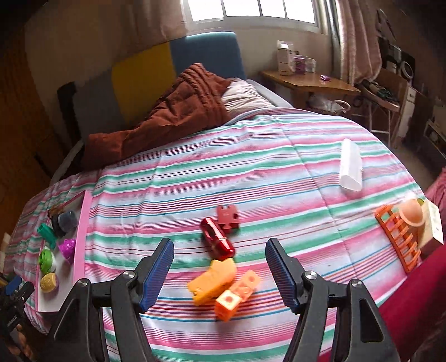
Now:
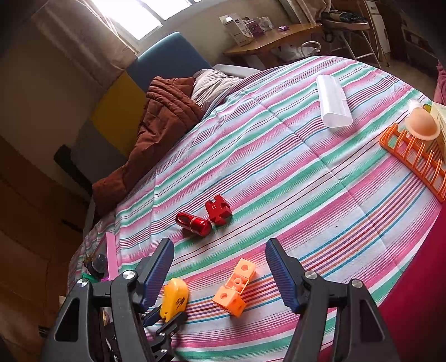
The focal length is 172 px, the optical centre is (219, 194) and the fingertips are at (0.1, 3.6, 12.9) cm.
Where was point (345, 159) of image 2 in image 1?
[347, 216]
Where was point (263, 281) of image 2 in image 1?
[259, 295]
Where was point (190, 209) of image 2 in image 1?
[194, 205]
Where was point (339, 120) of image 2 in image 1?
[351, 184]
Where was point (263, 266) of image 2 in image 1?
[262, 282]
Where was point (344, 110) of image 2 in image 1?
[359, 178]
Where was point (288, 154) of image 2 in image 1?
[303, 194]
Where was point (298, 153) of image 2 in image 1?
[311, 196]
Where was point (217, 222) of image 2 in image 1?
[225, 230]
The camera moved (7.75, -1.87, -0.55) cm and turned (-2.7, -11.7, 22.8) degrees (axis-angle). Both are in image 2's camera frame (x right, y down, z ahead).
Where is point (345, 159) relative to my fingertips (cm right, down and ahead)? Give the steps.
Same point in image 1: (347, 216)
Lens distortion: too large to triangulate
Depth: about 18.3 cm
Right of the camera: about 17.2 cm
Down from the camera: about -4.7 cm
From the fingertips = (right, down, depth) - fingertips = (17.2, -4.7, 18.3) - (0.1, 3.6, 12.9) = (17.1, -8.3, 5.4) cm
Between the fingers? no
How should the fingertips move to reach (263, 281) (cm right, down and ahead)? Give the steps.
Same point in image 1: (259, 295)
Lens distortion: too large to triangulate
Depth: about 17.3 cm
Right of the camera: about 5.1 cm
Down from the camera: about 9.9 cm
From the fingertips = (right, down, depth) - fingertips = (5.1, 9.9, 17.3) - (0.1, 3.6, 12.9) = (5.0, 6.3, 4.4) cm
Between the fingers? no
